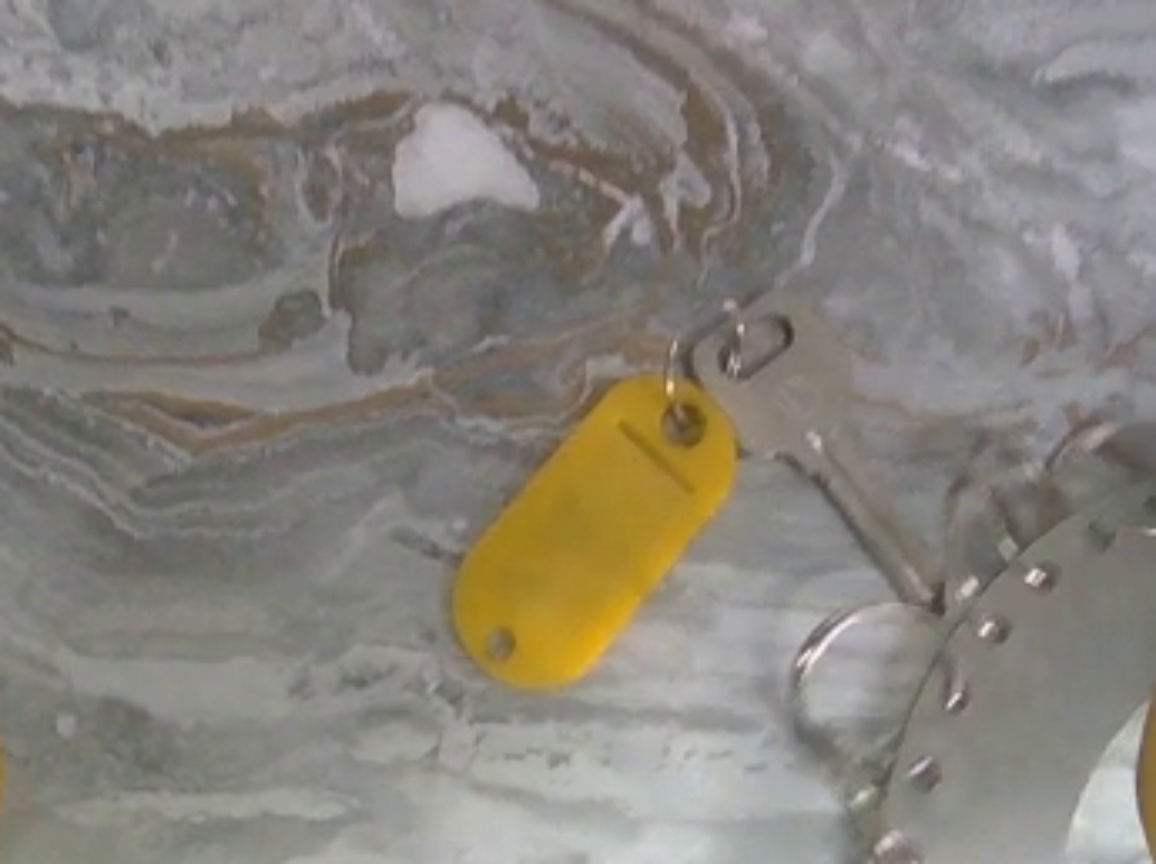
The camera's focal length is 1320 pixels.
The maximum extent of the yellow tag is roughly 2 inches.
The camera sees the yellow tag at a depth of 7 inches.
The estimated width of the yellow tag is 1 inch.
